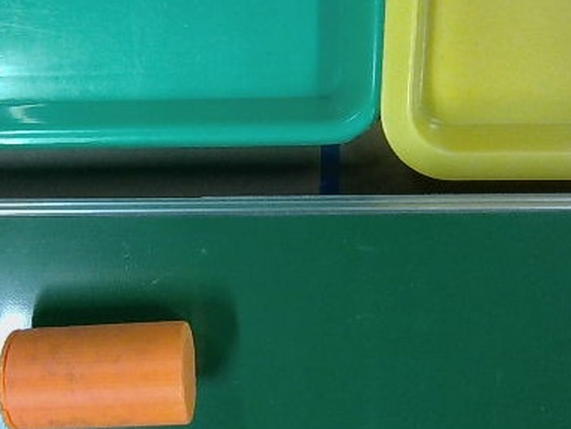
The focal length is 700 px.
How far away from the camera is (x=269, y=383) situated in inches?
12.96

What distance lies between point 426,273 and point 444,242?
1.6 centimetres

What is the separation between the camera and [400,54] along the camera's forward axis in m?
0.330

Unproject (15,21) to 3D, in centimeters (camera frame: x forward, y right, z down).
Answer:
(34.5, -13.6, -9.7)

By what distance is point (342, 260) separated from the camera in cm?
31.5

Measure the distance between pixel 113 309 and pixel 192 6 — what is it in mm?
154

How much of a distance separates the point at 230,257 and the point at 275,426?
0.088m

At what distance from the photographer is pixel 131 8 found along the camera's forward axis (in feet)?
1.134

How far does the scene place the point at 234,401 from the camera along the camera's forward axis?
1.088 ft

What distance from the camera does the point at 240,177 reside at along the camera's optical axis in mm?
373

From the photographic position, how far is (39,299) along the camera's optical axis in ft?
1.036

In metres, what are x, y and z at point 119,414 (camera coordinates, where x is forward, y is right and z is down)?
(0.291, -0.071, 0.085)

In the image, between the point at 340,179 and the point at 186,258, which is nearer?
the point at 186,258

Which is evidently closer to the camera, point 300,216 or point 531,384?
point 300,216

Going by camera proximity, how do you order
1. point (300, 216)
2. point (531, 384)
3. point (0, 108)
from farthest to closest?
point (0, 108) → point (531, 384) → point (300, 216)

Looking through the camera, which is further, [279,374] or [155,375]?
[279,374]

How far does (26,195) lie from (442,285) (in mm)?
222

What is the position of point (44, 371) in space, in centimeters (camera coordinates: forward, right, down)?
(28.8, -10.2, 6.6)

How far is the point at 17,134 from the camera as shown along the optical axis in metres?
0.339

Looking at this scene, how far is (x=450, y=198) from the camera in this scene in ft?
1.046

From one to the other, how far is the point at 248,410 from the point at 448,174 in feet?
0.490

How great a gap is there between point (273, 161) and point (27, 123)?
128 mm

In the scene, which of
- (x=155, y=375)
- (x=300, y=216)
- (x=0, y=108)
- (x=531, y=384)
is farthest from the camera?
(x=0, y=108)
